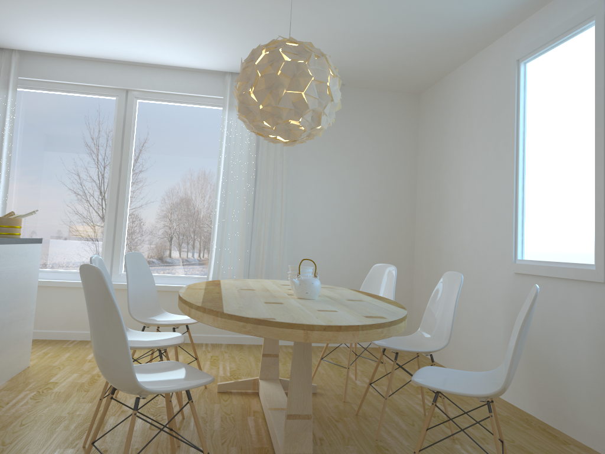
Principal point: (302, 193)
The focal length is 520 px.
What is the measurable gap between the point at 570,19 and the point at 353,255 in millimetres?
3020

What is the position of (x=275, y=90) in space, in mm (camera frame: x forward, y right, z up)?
(2811, -145, 555)

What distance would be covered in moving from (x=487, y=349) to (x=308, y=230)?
211 cm

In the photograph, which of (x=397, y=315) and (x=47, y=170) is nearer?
(x=397, y=315)

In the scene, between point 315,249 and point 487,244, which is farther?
point 315,249

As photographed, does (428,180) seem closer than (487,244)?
No

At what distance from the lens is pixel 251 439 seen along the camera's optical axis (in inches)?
106

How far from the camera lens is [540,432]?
3.05 metres

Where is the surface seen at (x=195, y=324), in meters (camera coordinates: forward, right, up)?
(5.11, -1.05, -1.28)

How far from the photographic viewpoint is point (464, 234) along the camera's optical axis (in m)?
4.45

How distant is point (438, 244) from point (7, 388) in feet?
12.0

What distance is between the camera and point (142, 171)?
207 inches

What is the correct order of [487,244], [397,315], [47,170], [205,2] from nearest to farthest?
[397,315]
[205,2]
[487,244]
[47,170]

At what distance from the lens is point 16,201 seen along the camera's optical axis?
5.03 meters

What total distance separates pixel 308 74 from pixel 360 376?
2506 mm

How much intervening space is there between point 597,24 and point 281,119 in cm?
186

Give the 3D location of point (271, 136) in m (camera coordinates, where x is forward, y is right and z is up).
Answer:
(3.08, -0.18, 0.34)

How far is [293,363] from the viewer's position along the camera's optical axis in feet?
7.64

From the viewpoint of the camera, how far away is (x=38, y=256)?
392cm

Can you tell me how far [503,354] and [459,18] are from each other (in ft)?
8.01

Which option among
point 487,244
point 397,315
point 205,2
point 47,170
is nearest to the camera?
point 397,315

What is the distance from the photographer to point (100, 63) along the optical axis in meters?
5.18

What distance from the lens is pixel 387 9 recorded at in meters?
3.71
